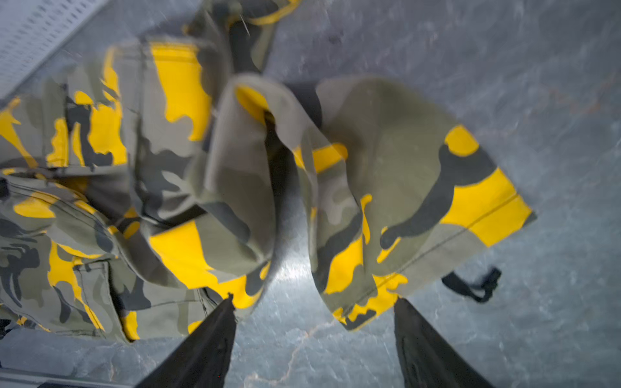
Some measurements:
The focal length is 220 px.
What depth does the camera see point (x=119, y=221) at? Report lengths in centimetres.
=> 26.6
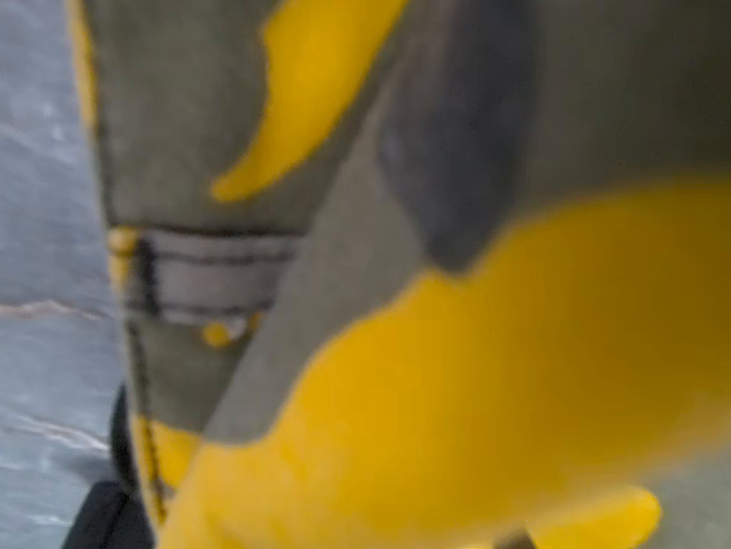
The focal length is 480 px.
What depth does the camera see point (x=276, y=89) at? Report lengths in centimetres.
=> 5.7
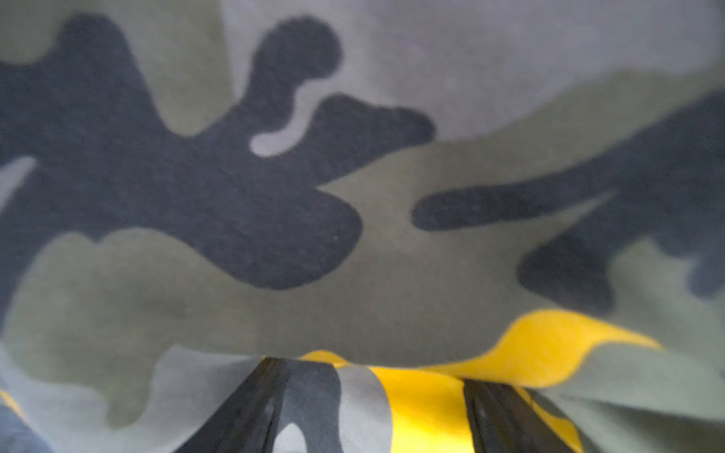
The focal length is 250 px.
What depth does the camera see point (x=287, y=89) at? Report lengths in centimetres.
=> 6.5
